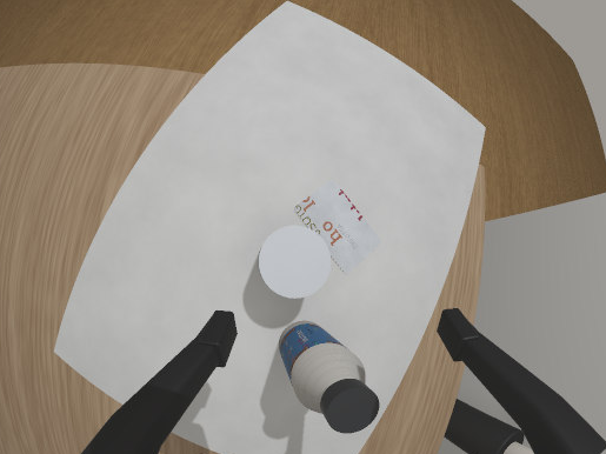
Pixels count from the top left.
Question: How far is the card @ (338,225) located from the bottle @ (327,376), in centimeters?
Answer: 16

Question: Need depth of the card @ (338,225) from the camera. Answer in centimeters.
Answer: 28

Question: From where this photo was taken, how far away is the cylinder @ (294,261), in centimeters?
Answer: 20

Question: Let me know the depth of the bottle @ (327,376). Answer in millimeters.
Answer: 141

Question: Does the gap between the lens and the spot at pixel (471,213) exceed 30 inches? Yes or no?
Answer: No

